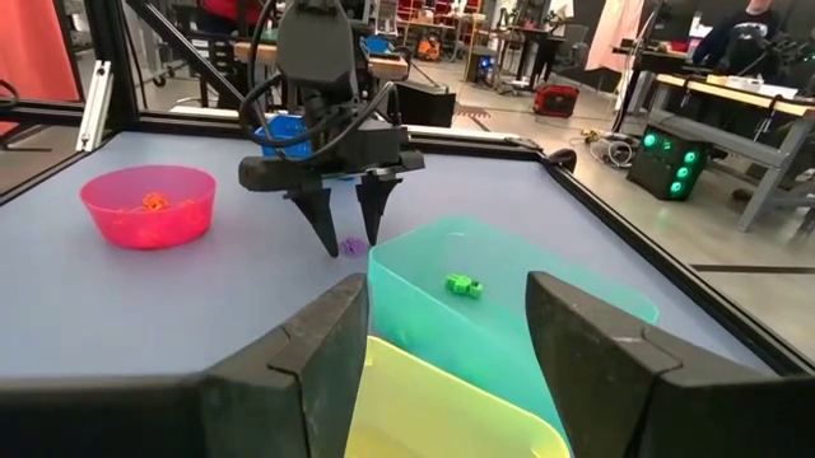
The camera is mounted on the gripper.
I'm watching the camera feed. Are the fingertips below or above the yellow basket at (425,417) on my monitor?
Above
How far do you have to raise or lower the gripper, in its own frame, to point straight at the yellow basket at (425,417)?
Down: 125 millimetres
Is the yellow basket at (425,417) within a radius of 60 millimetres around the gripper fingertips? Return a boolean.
False
